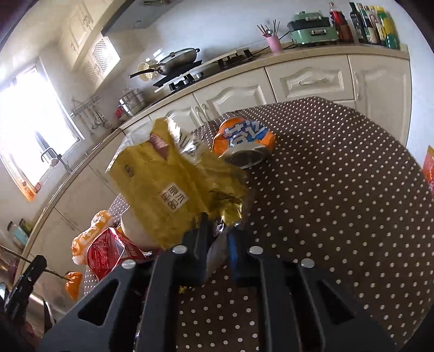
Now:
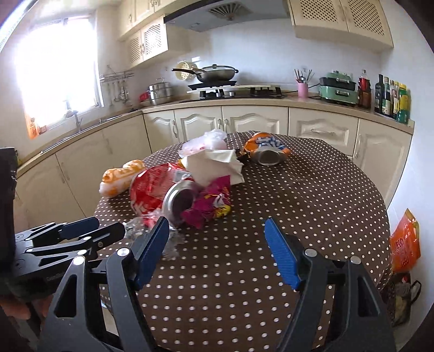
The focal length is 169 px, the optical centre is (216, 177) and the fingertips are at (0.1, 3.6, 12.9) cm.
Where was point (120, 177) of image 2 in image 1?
[86, 244]
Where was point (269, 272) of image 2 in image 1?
out of view
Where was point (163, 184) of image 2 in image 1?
[113, 255]
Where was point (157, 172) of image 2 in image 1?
[104, 242]
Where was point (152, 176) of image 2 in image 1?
[101, 248]
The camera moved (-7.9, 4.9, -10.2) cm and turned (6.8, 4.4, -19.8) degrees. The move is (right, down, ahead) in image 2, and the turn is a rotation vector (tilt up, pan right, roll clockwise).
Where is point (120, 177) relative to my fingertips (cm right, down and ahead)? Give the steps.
Match in image 1: (86, 244)
Lens distortion: too large to triangulate
Depth by eye ≈ 27.5 cm
Right of the camera ≈ -17.8 cm
Down from the camera ≈ 0.1 cm
Offset = (right, down, depth) − fingertips = (-17.8, 0.1, 27.5) − (0.1, 3.6, 12.9) = (-17.9, -3.5, 14.6) cm
If I closed now, would that point be between the fingertips? no
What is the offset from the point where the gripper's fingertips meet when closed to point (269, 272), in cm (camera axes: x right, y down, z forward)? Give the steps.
Match in image 1: out of view, so can't triangulate
Depth by eye ≈ 13.6 cm
Right of the camera ≈ 5.1 cm
Down from the camera ≈ 9.2 cm
Offset = (right, down, depth) − fingertips = (5.1, 9.2, 13.6) − (0.1, 3.6, 12.9) = (5.0, 5.6, 0.7) cm
If I closed now, would that point be between the fingertips? no
